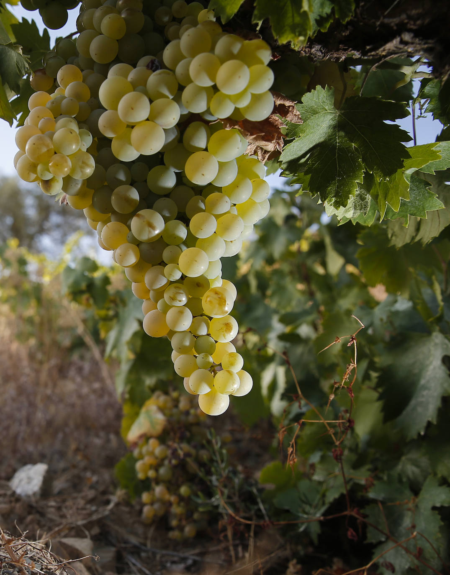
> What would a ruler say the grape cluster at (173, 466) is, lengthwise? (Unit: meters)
0.165 meters.
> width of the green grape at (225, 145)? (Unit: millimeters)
18 millimeters.
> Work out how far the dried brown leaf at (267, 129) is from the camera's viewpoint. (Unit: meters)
0.312 meters.
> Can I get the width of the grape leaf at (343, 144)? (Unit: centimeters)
7.8 centimeters.
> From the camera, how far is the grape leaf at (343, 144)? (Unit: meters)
0.329 meters.
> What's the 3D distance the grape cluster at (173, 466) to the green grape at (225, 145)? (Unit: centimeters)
45.1 centimeters.
